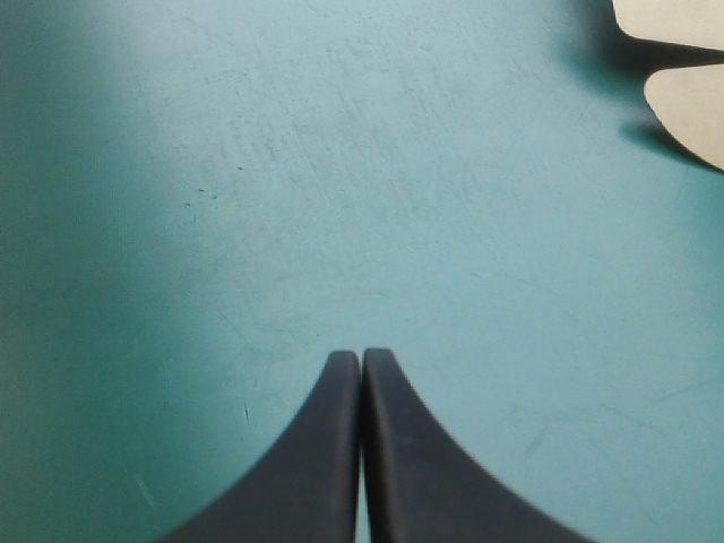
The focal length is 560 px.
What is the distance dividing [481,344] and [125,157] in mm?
251

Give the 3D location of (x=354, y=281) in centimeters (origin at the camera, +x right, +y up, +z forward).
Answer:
(-0.2, -2.2, 32.6)

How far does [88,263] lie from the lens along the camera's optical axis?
0.318m

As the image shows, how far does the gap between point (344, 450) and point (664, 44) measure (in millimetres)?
470

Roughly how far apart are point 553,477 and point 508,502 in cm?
23.6

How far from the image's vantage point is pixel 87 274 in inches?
12.38

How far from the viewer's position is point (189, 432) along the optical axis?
0.889ft

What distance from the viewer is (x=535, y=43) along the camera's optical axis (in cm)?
47.1

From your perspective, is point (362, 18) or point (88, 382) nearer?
point (88, 382)

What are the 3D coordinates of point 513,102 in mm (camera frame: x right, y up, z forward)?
(118, 107, 426)

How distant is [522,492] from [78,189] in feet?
0.991

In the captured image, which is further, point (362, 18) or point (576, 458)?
point (362, 18)

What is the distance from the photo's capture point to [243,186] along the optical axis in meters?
0.360

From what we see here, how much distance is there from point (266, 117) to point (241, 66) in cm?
5.9

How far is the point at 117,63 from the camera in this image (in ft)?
1.353

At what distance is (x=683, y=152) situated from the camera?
16.03 inches

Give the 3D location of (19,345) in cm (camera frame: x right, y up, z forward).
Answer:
(-17.2, -5.2, 28.8)

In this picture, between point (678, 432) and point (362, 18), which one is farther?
point (362, 18)

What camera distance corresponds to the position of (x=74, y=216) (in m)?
0.335

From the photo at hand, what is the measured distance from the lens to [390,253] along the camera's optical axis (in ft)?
1.111

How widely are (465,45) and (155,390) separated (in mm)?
355
